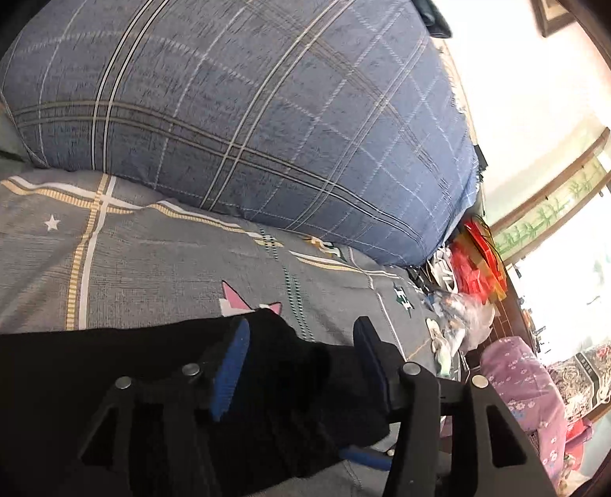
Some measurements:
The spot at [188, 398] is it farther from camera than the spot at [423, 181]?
no
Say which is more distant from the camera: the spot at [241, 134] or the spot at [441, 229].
the spot at [441, 229]
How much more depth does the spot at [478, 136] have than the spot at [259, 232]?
roughly 18.1 inches
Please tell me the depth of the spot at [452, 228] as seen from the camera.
roughly 28.8 inches
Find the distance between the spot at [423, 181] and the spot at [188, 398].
roughly 21.9 inches
